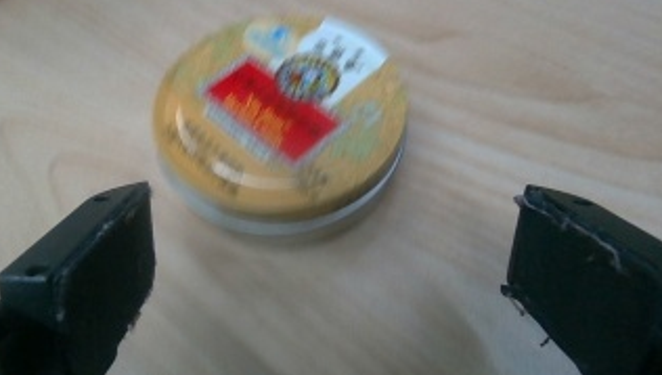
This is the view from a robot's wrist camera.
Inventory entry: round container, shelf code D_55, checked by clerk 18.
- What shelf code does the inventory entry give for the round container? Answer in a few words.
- Shelf code D_55
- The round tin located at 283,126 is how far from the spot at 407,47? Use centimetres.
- 7.4 cm.
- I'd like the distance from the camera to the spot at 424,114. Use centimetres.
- 15.2 cm.
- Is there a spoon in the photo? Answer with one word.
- No
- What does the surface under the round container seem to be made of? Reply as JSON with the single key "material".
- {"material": "wood"}
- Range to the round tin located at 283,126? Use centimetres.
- 11.8 cm.
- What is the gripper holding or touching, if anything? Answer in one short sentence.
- The gripper is not holding anything.
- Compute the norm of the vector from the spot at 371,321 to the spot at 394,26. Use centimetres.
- 11.3 cm.
